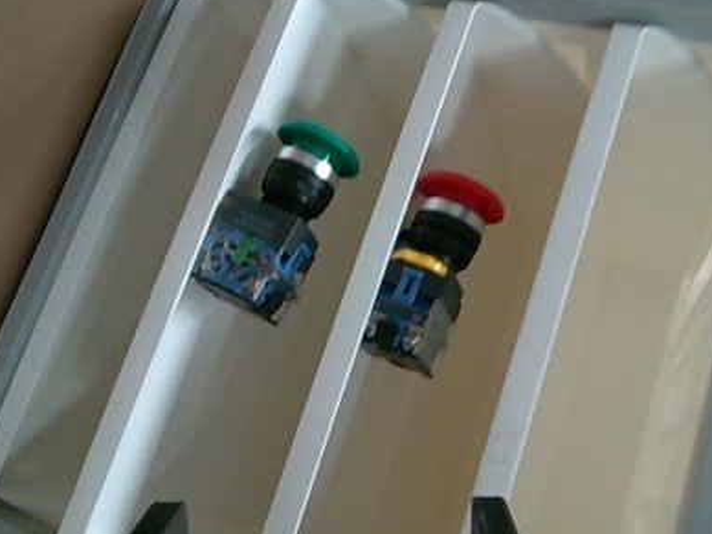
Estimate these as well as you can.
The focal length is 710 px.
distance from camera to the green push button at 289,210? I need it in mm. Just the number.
284
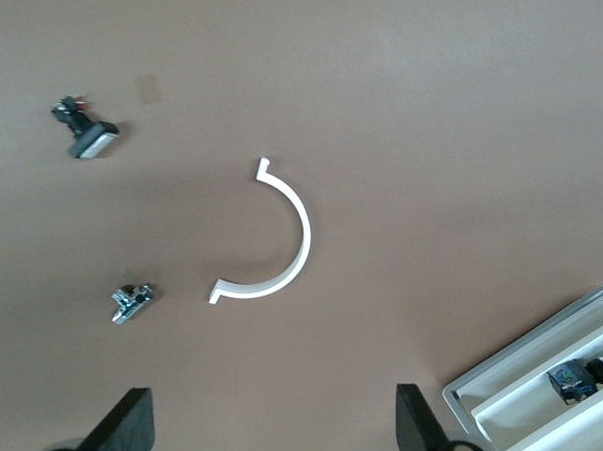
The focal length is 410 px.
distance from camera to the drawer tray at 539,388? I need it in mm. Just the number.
498
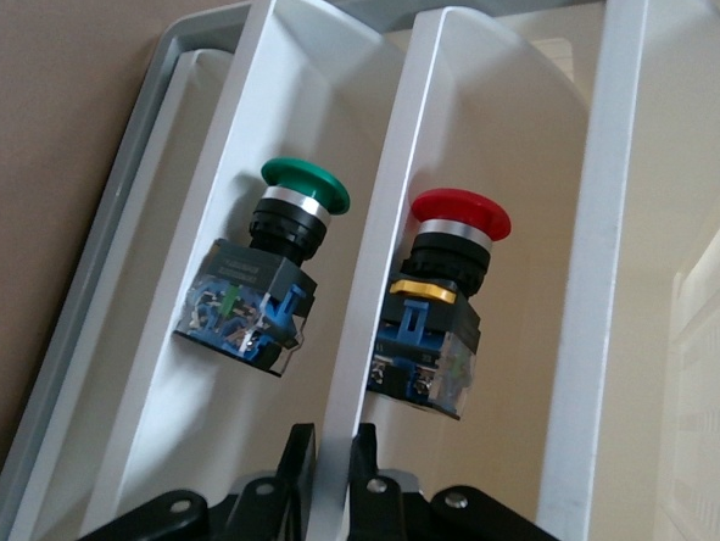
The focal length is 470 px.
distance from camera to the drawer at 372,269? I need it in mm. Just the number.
157
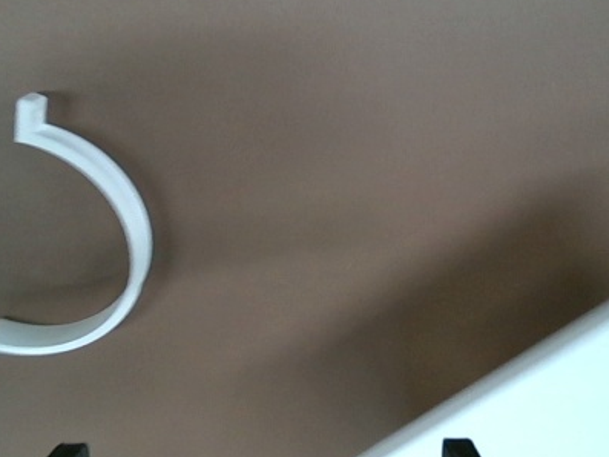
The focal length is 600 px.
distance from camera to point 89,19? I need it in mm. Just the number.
344
